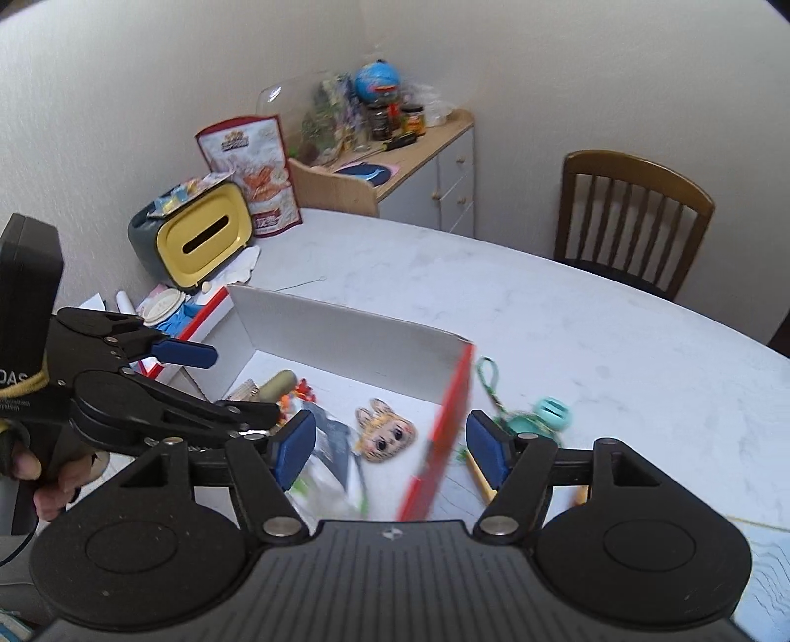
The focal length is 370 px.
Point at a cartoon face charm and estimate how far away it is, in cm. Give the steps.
Pixel: (387, 434)
Endpoints: (356, 416), (402, 451)
Size in the image = √((402 − 356)² + (451 − 416)²) = 58 px
Physical size ≈ 5.4 cm
Distance from the camera = focal length × physical size ÷ size in the image = 370 × 5.4 ÷ 58 = 34.4 cm
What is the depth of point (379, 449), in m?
0.327
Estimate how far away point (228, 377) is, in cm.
41.6
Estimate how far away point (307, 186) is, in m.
0.693
